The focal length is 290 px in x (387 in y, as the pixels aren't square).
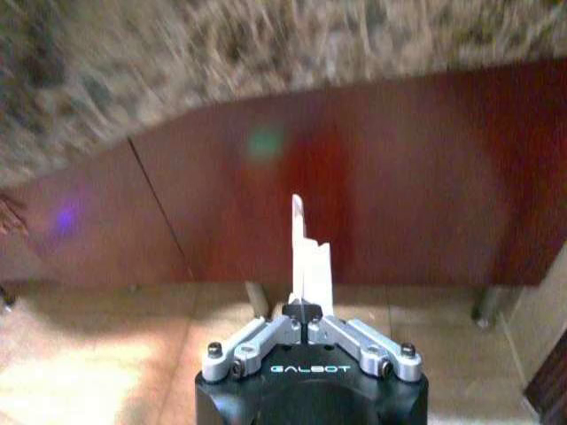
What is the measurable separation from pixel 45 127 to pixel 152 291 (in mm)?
754

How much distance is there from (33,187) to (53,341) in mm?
555

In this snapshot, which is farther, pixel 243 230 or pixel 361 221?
pixel 243 230

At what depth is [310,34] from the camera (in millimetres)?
335

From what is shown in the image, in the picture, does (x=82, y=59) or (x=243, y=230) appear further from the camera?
(x=243, y=230)

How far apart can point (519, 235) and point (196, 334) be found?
0.847 m

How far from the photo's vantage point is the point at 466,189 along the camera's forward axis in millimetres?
463

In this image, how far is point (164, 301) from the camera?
3.288ft

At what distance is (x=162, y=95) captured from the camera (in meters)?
0.383

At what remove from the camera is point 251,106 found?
44.3cm

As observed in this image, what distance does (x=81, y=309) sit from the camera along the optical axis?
1034 mm

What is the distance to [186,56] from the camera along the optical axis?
0.359 m

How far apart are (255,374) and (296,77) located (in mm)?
307

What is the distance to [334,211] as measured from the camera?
0.532 metres

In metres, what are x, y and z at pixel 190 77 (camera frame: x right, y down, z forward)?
(-0.125, -0.138, 0.376)

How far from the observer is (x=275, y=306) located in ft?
2.848

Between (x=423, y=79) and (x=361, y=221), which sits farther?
(x=361, y=221)

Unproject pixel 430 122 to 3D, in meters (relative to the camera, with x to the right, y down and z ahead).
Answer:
(0.207, -0.103, 0.412)

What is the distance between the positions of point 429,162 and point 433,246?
15.3 cm

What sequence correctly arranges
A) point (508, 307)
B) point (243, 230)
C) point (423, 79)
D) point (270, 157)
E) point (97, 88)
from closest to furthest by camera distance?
point (97, 88), point (423, 79), point (270, 157), point (243, 230), point (508, 307)

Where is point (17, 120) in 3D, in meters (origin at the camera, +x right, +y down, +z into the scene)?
(-0.323, -0.088, 0.345)

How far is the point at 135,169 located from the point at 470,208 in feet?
2.005

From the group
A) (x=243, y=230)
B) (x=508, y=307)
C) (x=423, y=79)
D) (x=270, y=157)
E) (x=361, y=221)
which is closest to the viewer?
(x=423, y=79)
